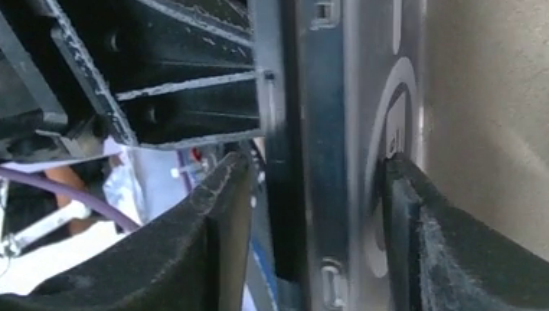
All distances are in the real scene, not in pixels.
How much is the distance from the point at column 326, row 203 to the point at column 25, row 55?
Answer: Best guess: 104 mm.
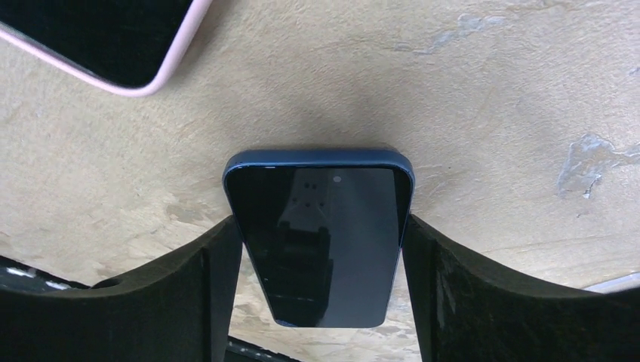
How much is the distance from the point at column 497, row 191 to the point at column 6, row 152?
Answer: Best guess: 194 mm.
